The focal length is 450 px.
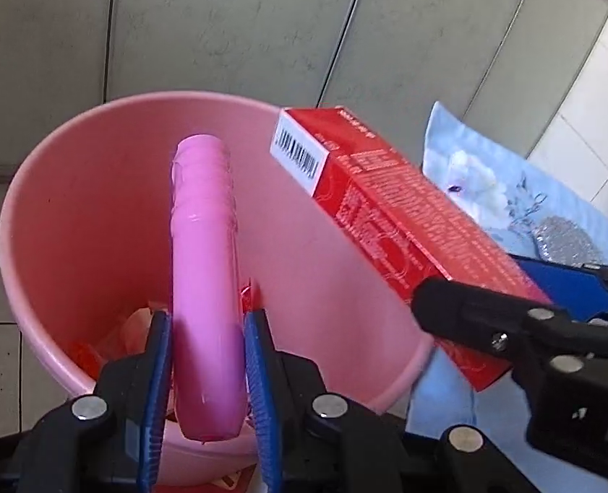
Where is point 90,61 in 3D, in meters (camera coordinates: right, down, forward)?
(-0.328, -0.293, 0.600)

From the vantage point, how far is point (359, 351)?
26.0 cm

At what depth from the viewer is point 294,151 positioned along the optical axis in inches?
7.18

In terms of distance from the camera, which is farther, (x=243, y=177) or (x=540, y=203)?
(x=540, y=203)

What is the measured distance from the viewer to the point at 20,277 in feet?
0.483

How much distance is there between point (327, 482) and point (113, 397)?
0.152 ft

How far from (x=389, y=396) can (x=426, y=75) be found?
2.737ft

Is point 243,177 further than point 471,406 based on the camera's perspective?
Yes

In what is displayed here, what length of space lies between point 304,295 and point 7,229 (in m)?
0.229

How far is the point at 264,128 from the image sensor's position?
0.291m

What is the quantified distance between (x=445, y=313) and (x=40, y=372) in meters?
0.611

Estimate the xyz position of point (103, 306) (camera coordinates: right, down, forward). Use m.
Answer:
(-0.145, 0.046, 0.302)

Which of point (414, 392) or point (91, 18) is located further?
point (91, 18)

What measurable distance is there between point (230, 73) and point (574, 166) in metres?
0.993

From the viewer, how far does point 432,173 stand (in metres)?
0.319

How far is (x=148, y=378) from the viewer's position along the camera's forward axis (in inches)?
3.46

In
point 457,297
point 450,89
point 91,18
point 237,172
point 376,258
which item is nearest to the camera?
point 457,297

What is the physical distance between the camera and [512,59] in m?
0.901

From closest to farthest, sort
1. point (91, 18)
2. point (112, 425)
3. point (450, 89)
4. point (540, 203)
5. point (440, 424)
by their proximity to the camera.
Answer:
point (112, 425) → point (440, 424) → point (540, 203) → point (91, 18) → point (450, 89)

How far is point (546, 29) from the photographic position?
2.814ft

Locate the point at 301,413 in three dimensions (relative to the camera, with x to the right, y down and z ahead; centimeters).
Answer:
(0.0, 3.3, 8.4)

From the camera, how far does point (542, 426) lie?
7.7 centimetres

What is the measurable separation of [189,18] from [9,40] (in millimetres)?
289
